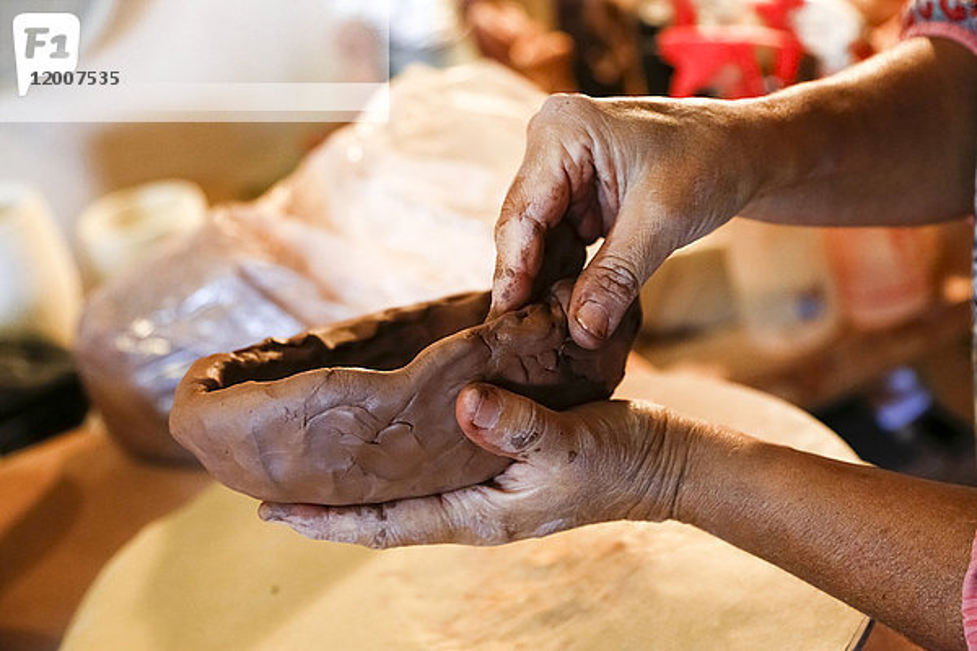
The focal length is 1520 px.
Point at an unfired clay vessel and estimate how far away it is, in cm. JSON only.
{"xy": [381, 399], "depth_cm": 59.2}
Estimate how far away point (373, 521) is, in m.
0.629
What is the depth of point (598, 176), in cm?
66.3
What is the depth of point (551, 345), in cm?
63.1
